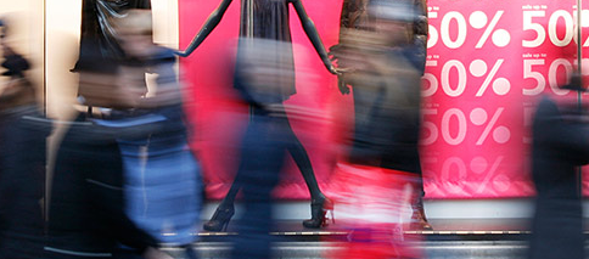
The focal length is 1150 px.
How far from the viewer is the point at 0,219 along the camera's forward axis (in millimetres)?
4272

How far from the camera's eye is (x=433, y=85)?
9195 mm

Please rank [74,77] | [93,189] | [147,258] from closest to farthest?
[93,189], [147,258], [74,77]

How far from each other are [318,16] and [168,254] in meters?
3.25

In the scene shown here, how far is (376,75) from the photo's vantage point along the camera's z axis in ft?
17.0

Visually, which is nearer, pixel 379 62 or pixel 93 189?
pixel 93 189

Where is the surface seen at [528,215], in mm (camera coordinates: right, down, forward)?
(979, 363, 4776)

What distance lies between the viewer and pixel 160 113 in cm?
522

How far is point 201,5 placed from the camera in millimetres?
9087

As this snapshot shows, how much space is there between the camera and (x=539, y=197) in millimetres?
4722

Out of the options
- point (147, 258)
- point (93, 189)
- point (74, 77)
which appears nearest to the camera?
point (93, 189)

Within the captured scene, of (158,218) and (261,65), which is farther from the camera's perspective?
(158,218)

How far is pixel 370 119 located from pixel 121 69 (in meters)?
1.26

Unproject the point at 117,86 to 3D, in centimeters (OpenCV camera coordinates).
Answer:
(-67, -16, 447)

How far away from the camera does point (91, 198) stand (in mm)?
4060

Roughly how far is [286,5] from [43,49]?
1935 mm

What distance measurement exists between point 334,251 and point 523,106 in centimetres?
345

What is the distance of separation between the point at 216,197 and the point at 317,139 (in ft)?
12.2

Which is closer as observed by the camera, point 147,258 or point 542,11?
point 147,258

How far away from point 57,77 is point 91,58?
4659mm

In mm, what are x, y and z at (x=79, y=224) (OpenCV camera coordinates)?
(-733, 324, 4058)

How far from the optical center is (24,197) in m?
4.27

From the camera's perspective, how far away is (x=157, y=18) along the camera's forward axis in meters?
9.13
